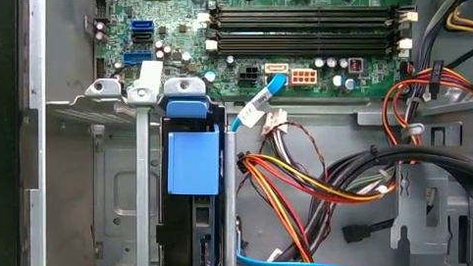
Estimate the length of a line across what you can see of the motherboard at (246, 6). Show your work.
Real size ≈ 23.7 cm
Opposite edges: (96, 6), (410, 6)
Apparent size = 410 - 96 = 314 px
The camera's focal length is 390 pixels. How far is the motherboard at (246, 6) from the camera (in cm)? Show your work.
Depth = focal length * real size / apparent size = 390 * 23.7 / 314 = 29.4 cm
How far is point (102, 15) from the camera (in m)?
0.298
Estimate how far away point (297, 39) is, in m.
0.294
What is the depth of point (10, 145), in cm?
14.9
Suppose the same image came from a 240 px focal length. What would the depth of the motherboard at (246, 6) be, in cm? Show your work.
Depth = focal length * real size / apparent size = 240 * 23.7 / 314 = 18.1 cm
